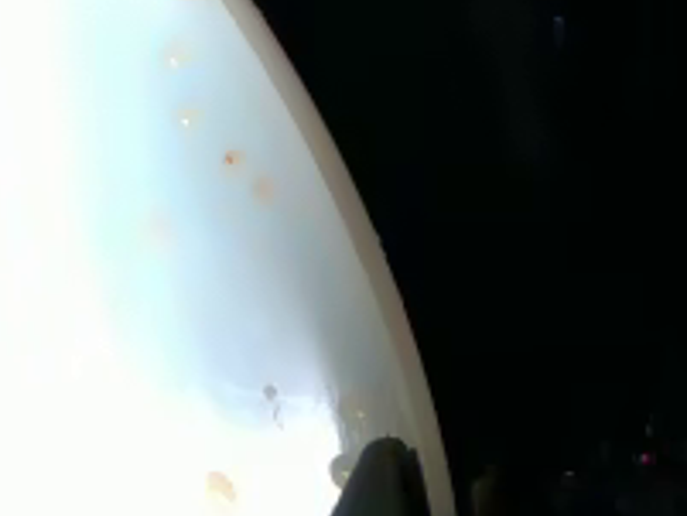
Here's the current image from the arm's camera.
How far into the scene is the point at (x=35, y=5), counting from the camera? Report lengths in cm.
Around 10.2cm.

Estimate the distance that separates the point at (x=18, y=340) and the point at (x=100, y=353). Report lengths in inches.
Around 0.4in.

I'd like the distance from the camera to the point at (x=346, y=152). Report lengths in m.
The camera is 0.099m from the point at (x=346, y=152).

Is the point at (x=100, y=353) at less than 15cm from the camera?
Yes

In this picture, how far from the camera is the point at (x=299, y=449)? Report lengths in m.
It's about 0.105m away.

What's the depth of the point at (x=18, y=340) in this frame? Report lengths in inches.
Its depth is about 4.4in.

